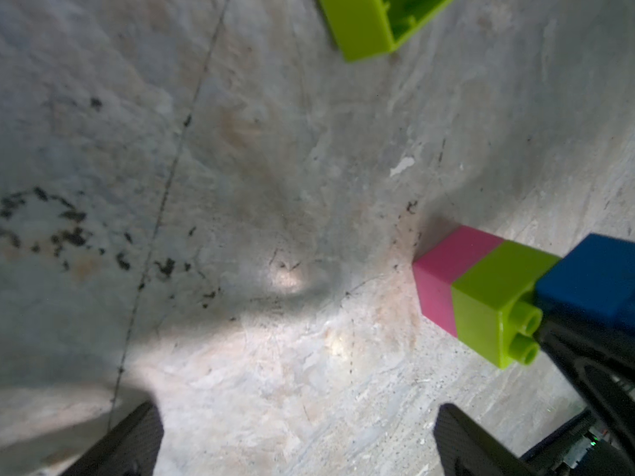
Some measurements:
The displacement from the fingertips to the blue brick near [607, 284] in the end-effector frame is 10 cm right, 3 cm up and 2 cm forward.
